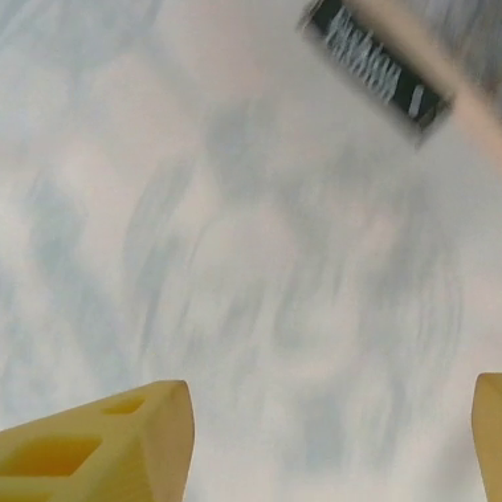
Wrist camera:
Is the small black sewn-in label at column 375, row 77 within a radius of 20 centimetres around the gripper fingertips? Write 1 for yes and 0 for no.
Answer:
1
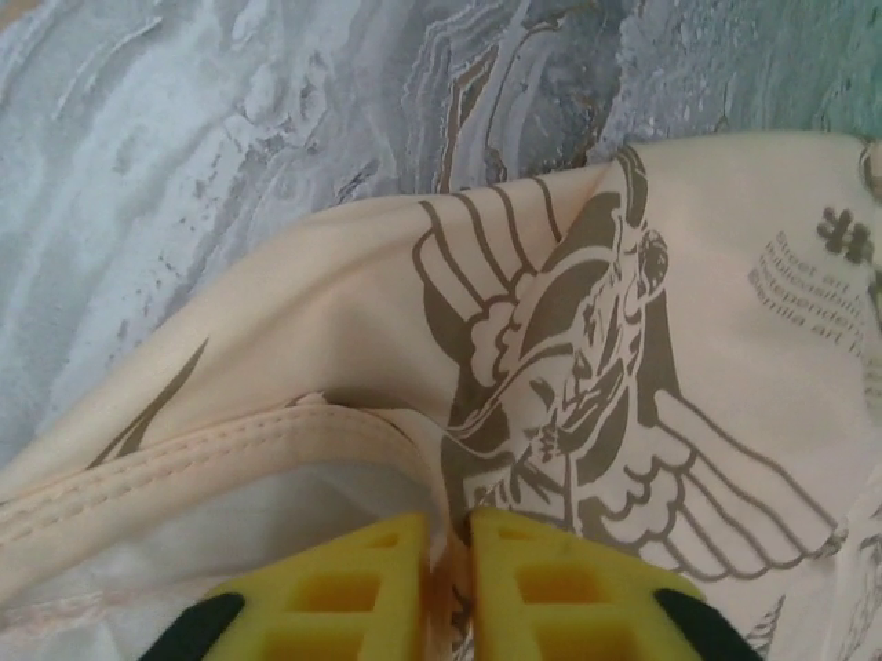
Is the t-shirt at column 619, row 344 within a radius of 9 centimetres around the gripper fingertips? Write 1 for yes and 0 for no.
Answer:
1
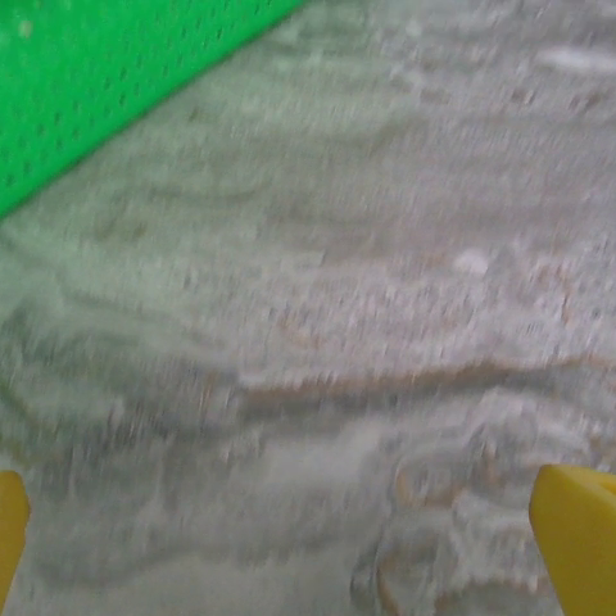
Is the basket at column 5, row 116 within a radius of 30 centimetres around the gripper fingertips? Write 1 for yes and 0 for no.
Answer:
1
